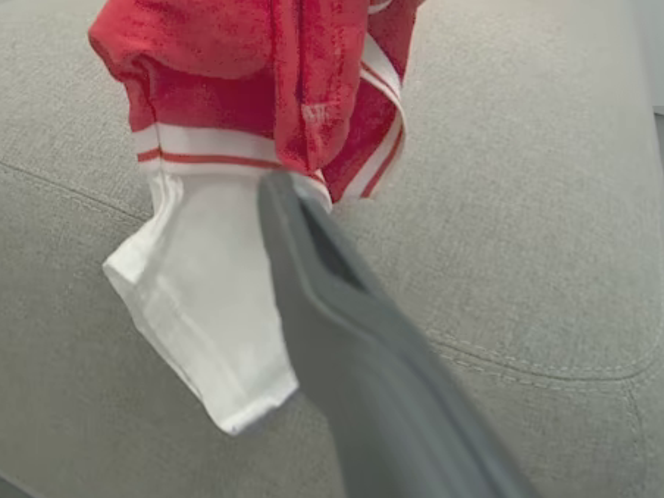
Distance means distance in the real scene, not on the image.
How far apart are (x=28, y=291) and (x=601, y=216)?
1.039ft

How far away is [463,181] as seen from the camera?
42.2cm

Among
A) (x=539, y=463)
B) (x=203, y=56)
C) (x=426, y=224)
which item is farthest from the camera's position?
(x=426, y=224)

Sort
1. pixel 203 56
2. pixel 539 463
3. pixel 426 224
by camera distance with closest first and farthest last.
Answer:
pixel 203 56, pixel 539 463, pixel 426 224

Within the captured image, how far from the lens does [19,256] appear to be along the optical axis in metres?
0.377

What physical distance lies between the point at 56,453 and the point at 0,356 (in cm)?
7.0

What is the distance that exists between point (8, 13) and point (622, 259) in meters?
0.455

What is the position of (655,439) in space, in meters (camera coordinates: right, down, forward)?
(0.136, 0.081, 0.367)

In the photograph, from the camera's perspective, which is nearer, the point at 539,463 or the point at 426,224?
the point at 539,463

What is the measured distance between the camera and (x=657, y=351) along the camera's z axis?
382 mm

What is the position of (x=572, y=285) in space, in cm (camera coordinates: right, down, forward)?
(11.1, 1.5, 38.4)

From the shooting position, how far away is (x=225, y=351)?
0.972 ft

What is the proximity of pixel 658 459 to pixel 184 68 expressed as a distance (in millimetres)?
274

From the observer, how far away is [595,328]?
1.222ft

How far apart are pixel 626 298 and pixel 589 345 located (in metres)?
0.042

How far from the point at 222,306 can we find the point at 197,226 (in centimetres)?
3.5

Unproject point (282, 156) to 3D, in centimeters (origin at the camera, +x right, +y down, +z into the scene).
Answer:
(-1.7, -3.3, 25.9)

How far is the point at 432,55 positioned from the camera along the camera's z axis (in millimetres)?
555

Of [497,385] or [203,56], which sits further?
[497,385]

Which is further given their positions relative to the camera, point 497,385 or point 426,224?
point 426,224

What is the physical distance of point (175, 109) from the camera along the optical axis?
245 mm

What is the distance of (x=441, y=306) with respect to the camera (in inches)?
14.07

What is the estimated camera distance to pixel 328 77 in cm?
24.5
